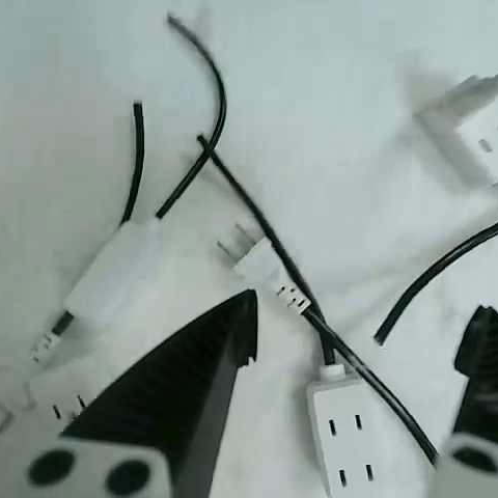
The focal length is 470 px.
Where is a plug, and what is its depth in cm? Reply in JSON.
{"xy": [342, 417], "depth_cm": 21.1}
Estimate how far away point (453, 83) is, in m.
0.24
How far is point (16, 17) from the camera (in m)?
0.24
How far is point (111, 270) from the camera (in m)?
0.20
